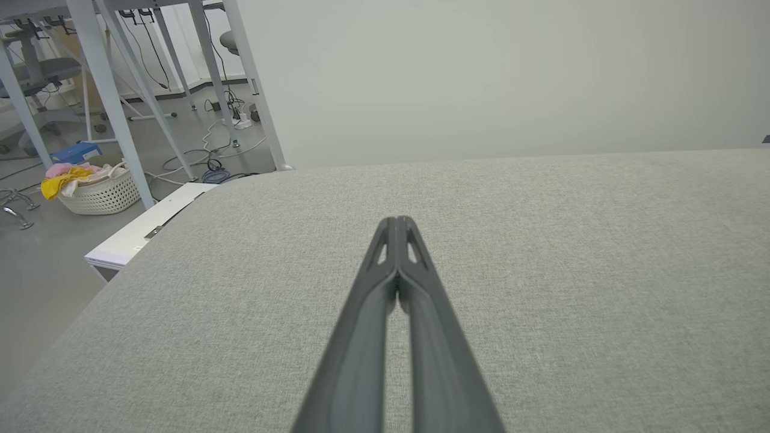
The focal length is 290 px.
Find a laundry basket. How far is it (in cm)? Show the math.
Pixel: (103, 197)
Edges: (93, 183), (107, 214)
Size in the image = sqrt((107 - 93)^2 + (214 - 183)^2) = 34 px
Actual size ≈ 12.6 cm
Distance from the camera = focal length * actual size / size in the image = 290 * 12.6 / 34 = 107.5 cm
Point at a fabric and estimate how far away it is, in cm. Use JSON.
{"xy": [600, 250], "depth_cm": 26.6}
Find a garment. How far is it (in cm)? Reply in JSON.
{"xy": [73, 175], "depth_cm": 104.6}
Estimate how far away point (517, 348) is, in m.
0.206
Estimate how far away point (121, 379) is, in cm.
21.8
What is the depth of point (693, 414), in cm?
16.3
